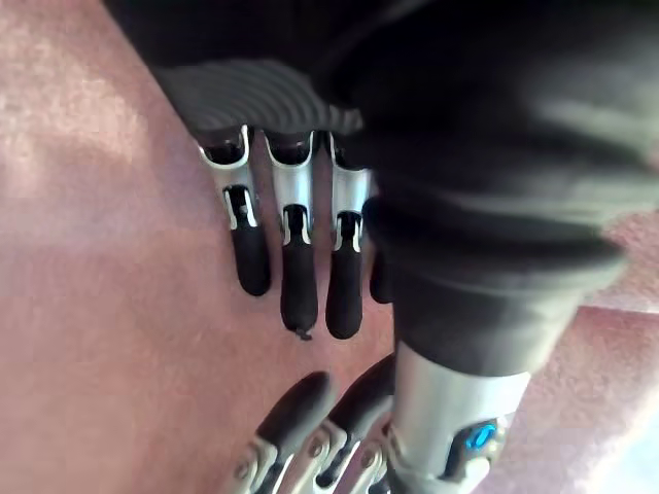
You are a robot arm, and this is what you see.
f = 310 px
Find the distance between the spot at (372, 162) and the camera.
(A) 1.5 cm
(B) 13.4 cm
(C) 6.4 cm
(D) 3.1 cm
(C) 6.4 cm
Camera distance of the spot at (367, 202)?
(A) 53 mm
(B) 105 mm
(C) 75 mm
(C) 75 mm
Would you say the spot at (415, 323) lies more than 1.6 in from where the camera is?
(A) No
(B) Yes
(B) Yes
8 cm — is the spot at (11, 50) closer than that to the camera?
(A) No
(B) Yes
(A) No
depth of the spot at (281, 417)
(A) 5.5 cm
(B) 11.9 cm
(B) 11.9 cm
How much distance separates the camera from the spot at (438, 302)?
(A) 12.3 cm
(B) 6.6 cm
(B) 6.6 cm
